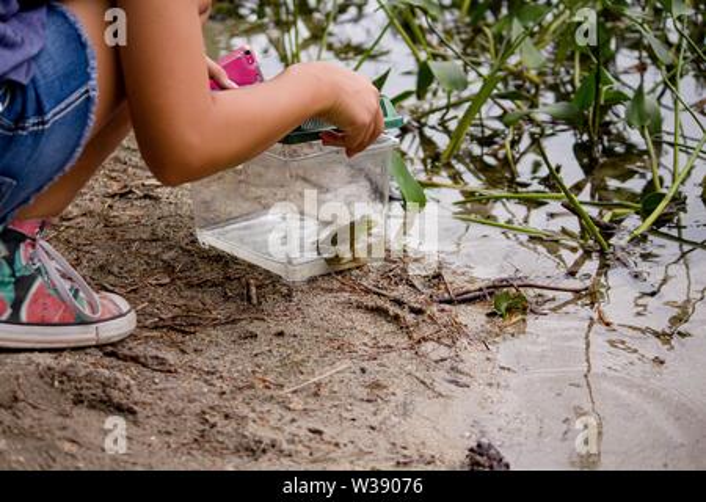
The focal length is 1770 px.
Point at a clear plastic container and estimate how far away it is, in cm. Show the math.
Pixel: (298, 209)
Endpoints: (195, 220), (388, 196)
Apparent size = sqrt((388 - 195)^2 + (220 - 196)^2) = 194 px
Physical size ≈ 23.3 cm
Distance = focal length * physical size / apparent size = 1770 * 23.3 / 194 = 212.6 cm
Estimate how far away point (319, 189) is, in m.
2.113
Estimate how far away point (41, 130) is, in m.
1.674
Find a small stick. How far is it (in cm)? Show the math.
Pixel: (507, 284)
Endpoints: (436, 298), (587, 286)
Apparent size = sqrt((587 - 436)^2 + (298 - 286)^2) = 151 px
Physical size ≈ 17.1 cm
Distance = focal length * physical size / apparent size = 1770 * 17.1 / 151 = 200.4 cm
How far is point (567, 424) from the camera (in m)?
1.750
